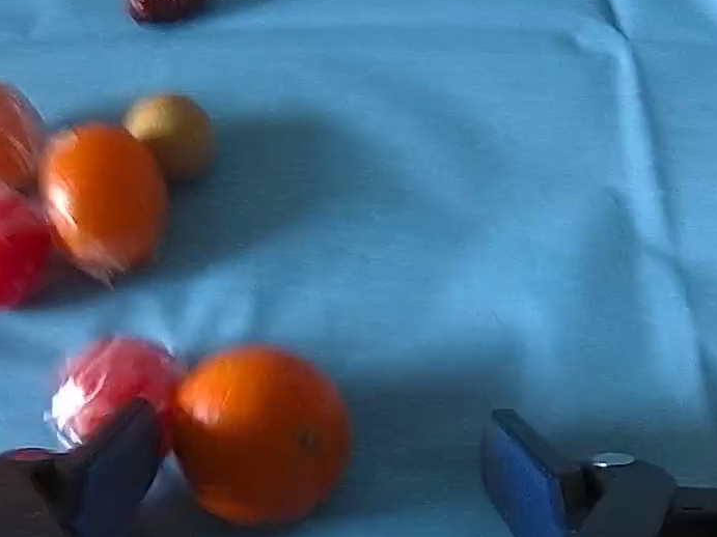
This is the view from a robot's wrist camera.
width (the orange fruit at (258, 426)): 1.4 inches.
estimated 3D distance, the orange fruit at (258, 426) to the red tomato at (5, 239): 3.8 inches.
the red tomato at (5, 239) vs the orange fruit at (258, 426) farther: The red tomato.
